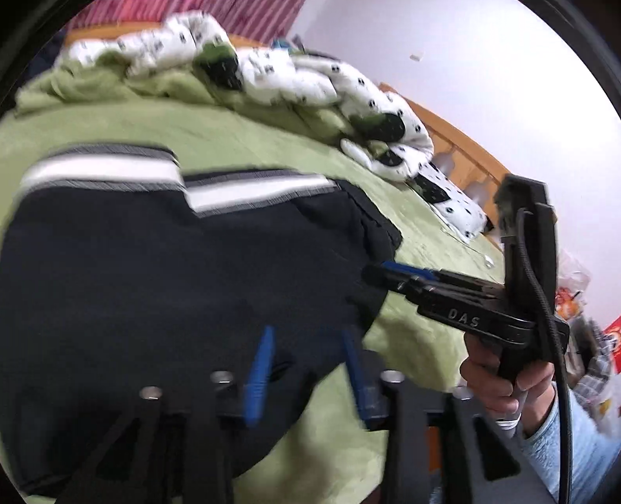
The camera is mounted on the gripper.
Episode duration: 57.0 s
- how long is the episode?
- The episode is 57.0 s long.
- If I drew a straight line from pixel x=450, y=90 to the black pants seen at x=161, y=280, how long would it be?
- About 61.4 inches
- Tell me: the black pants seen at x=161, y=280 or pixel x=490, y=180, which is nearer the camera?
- The black pants seen at x=161, y=280
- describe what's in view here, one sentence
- A black garment with a white band lies on a green bedsheet, with a patterned blanket bunched up behind it and a hand holding a black gripper on the right.
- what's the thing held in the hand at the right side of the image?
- a black handheld gripper
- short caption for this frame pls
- Black garment on a green bed
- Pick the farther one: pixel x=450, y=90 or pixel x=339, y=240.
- Pixel x=450, y=90
